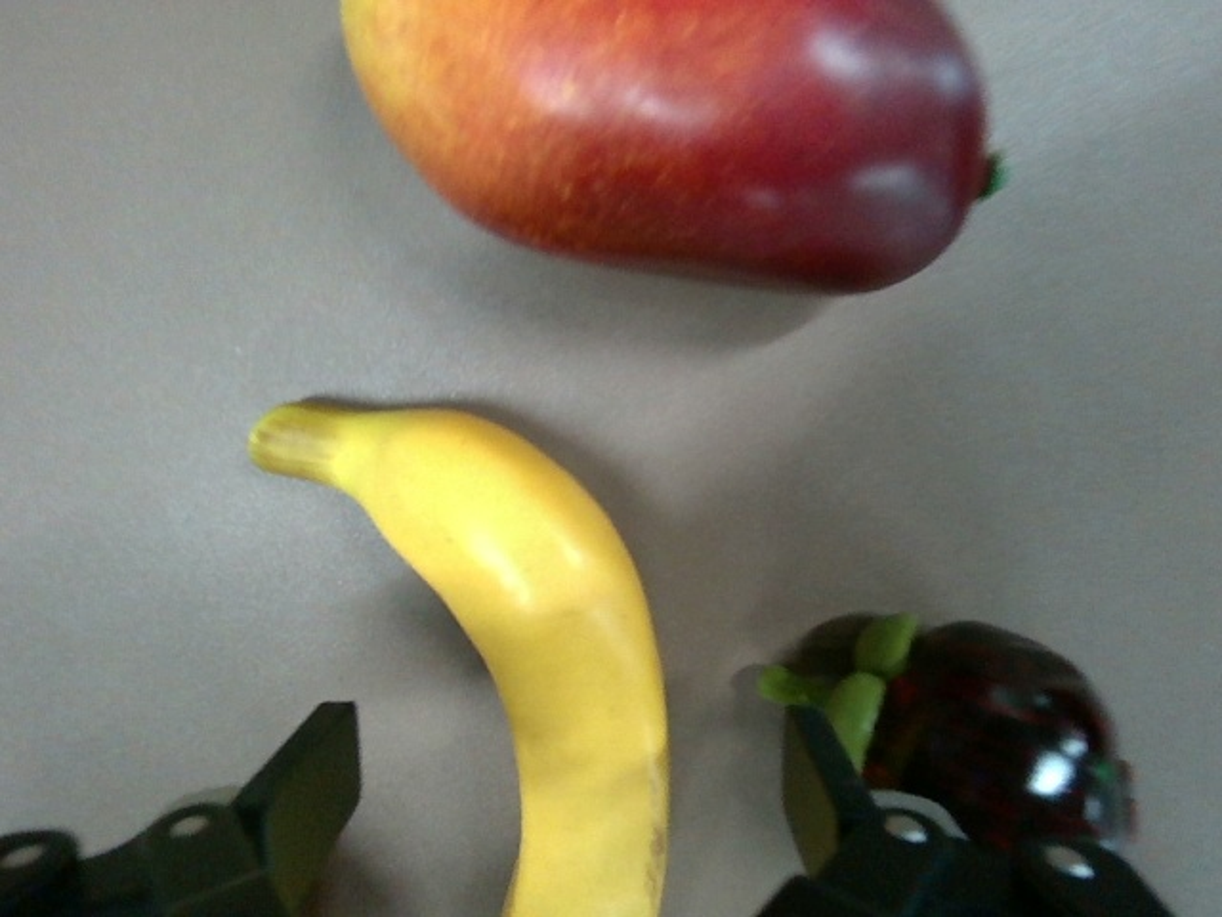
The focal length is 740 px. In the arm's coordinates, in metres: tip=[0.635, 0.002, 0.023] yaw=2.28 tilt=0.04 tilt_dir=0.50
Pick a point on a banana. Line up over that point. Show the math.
Banana: at (535, 633)
Spot straight below the gripper: (570, 746)
Gap right in the picture: about -0.006 m
Gap up in the picture: about 0.029 m
Picture right, in the arm's axes = (cos(yaw), sin(yaw)) = (cos(2.28), sin(2.28)) = (-0.651, 0.759)
Picture up, in the arm's axes = (-sin(yaw), cos(yaw)) = (-0.759, -0.651)
Move = gap right * picture right + gap up * picture up = -0.006 * (-0.651, 0.759) + 0.029 * (-0.759, -0.651) = (-0.018, -0.023) m
Target = tip + move = (0.635, 0.002) + (-0.018, -0.023) = (0.617, -0.021) m
Distance to move = sqrt((-0.018)^2 + (-0.023)^2) = 0.029 m
Lined up before moving (within 0.02 m)? 0.029 >= 0.02, so no
